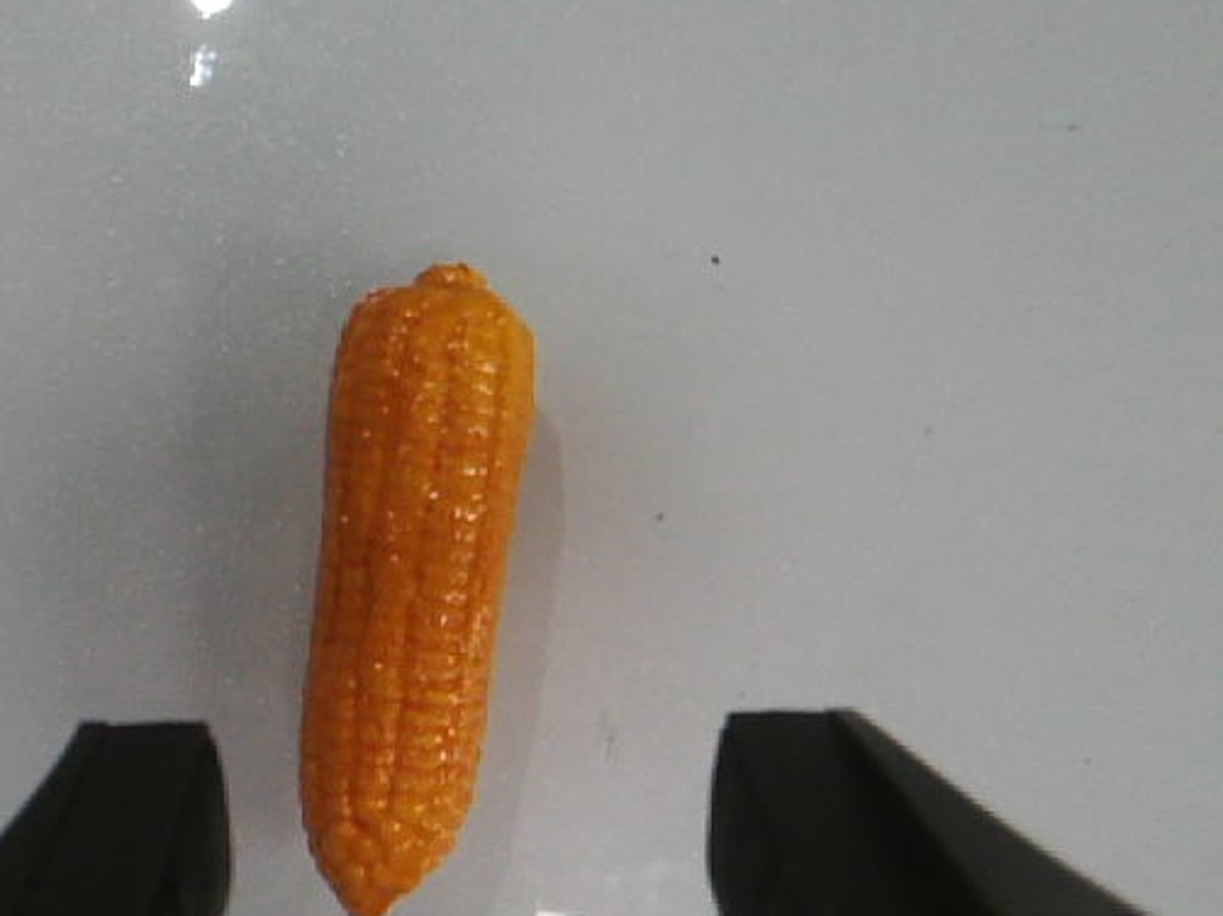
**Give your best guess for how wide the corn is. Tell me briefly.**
I'd put it at 1.5 inches.

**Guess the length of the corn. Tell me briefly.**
Around 5.4 inches, longest side.

